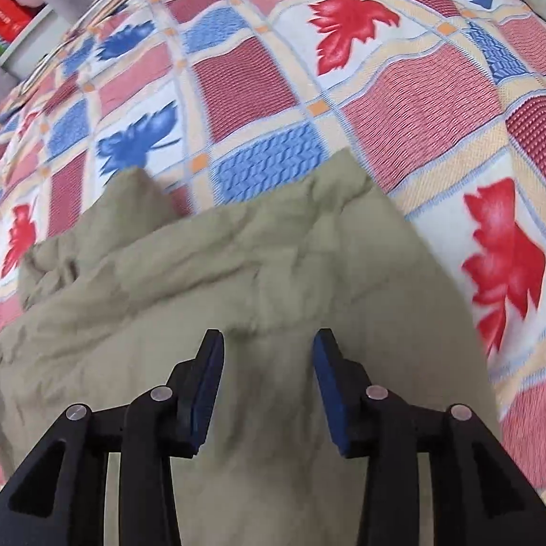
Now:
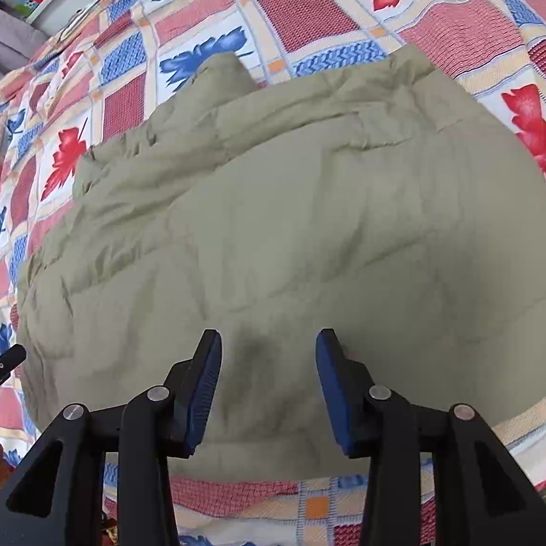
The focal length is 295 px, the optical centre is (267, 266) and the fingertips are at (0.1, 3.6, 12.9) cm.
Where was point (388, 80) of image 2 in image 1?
[304, 214]
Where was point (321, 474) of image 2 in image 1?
out of view
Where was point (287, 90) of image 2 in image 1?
[187, 230]
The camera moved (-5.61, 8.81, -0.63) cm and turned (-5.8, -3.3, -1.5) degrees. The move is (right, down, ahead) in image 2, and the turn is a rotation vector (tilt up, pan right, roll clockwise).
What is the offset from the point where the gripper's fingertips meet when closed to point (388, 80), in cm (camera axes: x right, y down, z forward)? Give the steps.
In image 1: (304, 214)
Lens distortion: too large to triangulate
Estimated depth ≈ 17.9 cm
Right of the camera ≈ 9.4 cm
Down from the camera ≈ -14.4 cm
Offset = (right, down, depth) - fingertips = (9.4, -14.4, 17.9) - (0.1, 3.6, 12.9) = (9.3, -18.0, 5.0) cm
Between the fingers? no
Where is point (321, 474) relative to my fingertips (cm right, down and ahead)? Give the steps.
In image 1: out of view, so can't triangulate
Estimated depth ≈ 12.7 cm
Right of the camera ≈ 2.9 cm
Down from the camera ≈ 11.2 cm
Offset = (right, down, depth) - fingertips = (2.9, 11.2, 12.7) - (0.1, 3.6, 12.9) = (2.8, 7.6, -0.2) cm
Between the fingers? no
